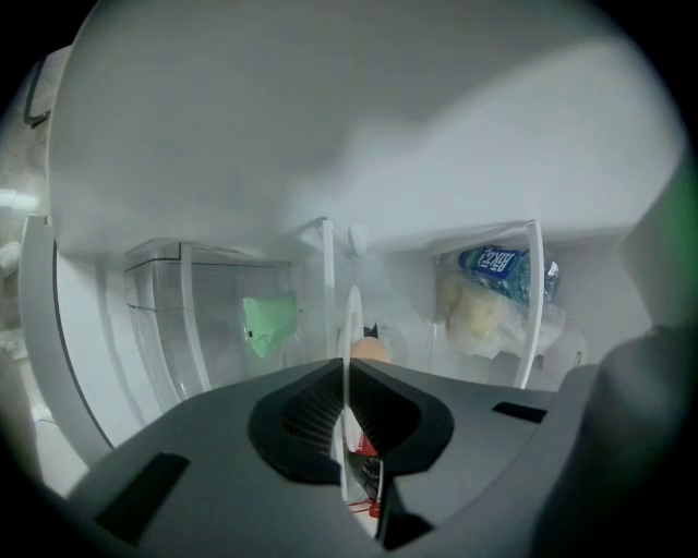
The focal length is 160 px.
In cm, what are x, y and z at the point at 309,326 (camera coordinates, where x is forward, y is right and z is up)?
(41.0, -9.9, -12.2)

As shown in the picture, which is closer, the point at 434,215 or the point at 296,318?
the point at 434,215

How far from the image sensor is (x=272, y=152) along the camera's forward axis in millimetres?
50

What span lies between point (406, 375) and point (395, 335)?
335mm

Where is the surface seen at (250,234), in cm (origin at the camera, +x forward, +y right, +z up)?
(15.4, -10.1, 4.6)

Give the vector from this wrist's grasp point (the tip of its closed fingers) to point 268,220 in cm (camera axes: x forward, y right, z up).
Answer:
(1.3, -7.2, 10.2)

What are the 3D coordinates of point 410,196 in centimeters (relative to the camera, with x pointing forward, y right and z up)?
(9.5, 4.0, 5.3)

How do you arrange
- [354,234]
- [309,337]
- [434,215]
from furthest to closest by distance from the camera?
1. [309,337]
2. [354,234]
3. [434,215]

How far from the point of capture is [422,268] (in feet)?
1.225

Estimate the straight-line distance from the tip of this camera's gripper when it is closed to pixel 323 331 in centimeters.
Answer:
31.0

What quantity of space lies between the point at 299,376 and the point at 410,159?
0.122m

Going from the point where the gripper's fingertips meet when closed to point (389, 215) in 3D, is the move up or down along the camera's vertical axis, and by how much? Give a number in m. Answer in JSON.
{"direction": "up", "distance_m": 0.106}

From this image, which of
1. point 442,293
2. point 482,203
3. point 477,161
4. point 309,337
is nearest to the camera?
point 477,161

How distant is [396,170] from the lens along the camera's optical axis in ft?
0.223

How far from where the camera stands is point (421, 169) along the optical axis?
0.215ft

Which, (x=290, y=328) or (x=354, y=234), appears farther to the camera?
(x=290, y=328)

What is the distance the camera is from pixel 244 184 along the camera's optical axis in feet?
0.228

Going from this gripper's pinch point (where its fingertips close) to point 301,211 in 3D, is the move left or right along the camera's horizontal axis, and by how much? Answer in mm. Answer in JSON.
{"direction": "left", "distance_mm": 42}

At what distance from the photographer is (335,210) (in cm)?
11.6

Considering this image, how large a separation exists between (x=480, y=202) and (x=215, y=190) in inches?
6.52

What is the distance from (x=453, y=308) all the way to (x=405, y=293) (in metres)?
0.117

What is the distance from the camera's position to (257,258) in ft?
0.980

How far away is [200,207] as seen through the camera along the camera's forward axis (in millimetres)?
81

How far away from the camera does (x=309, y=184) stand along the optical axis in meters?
0.079

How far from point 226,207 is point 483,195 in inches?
6.60

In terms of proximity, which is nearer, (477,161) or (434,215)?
(477,161)

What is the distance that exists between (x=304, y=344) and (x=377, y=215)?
0.386m
